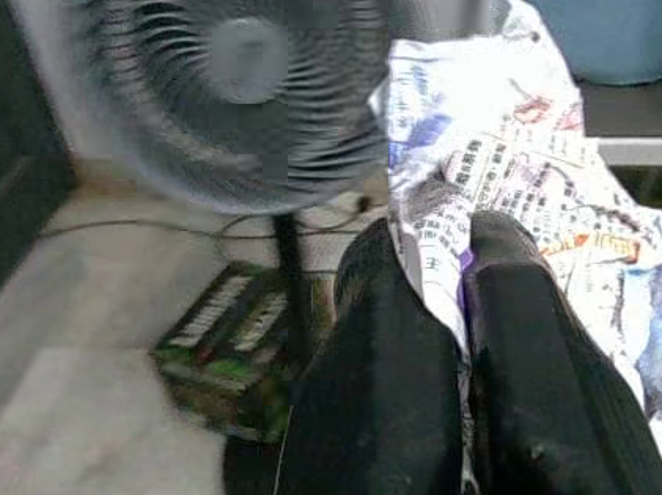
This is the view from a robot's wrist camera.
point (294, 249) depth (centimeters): 71.7
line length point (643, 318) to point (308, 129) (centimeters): 39.6
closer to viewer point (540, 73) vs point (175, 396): point (540, 73)
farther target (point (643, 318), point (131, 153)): point (131, 153)
